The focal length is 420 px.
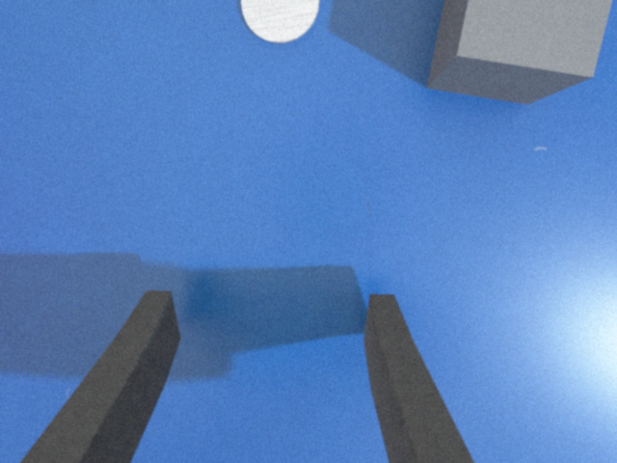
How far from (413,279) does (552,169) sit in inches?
2.18

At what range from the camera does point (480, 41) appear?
0.318 feet

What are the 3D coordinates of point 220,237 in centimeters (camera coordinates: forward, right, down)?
(14.1, -3.0, 0.2)

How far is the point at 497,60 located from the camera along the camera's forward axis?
9.7cm

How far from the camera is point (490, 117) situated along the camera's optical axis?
0.427 ft

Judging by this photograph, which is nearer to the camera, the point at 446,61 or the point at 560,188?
the point at 446,61

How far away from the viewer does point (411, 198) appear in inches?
5.30

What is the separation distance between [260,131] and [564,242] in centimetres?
10.4

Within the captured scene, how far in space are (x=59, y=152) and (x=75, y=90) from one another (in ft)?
0.071

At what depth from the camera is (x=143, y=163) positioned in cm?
14.0

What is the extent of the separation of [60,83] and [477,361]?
0.548ft

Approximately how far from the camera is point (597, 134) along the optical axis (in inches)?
5.07

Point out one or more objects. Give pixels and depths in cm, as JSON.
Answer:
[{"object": "coin", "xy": [280, 18], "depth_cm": 12.9}, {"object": "block", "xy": [517, 47], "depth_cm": 9.6}]

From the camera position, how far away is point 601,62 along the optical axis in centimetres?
12.6

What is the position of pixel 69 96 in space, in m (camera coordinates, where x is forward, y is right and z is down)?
(0.139, -0.079, -0.045)

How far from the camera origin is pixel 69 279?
14.6 cm

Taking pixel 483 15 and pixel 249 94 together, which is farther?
pixel 249 94
